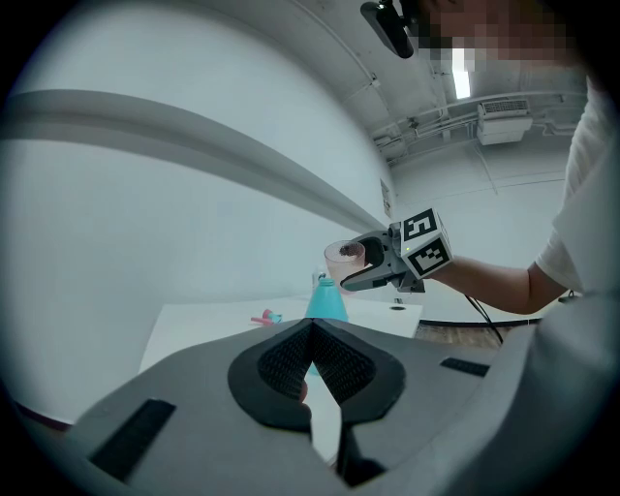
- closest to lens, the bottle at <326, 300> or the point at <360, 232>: bottle at <326, 300>
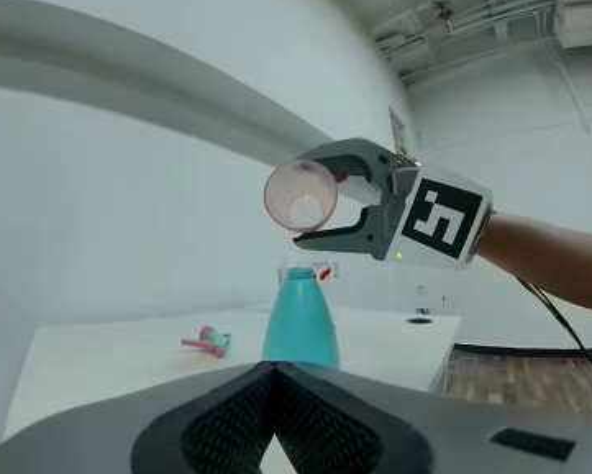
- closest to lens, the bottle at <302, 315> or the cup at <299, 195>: bottle
